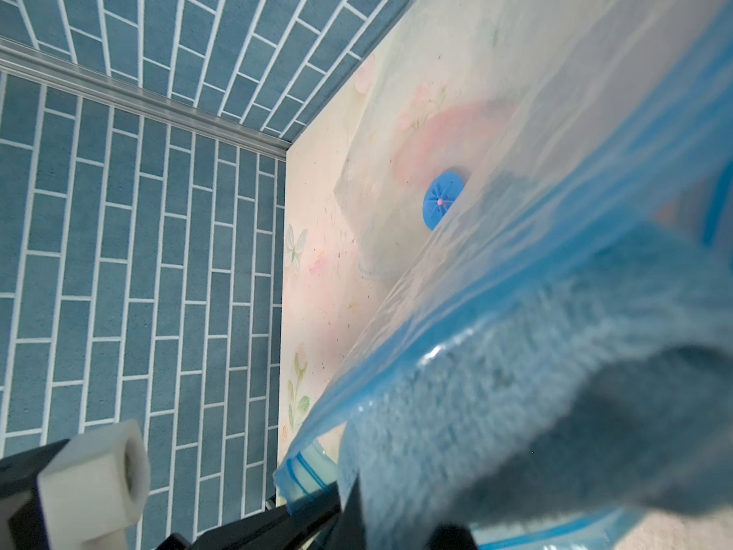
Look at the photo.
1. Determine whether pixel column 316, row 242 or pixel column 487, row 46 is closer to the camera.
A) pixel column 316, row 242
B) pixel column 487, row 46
B
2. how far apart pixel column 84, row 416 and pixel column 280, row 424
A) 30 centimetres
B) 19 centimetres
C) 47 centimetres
A
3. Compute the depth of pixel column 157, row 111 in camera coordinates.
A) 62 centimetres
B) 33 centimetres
A
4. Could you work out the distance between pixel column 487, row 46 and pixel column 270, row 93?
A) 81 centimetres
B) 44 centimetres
B
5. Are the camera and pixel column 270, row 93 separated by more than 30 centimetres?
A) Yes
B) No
A
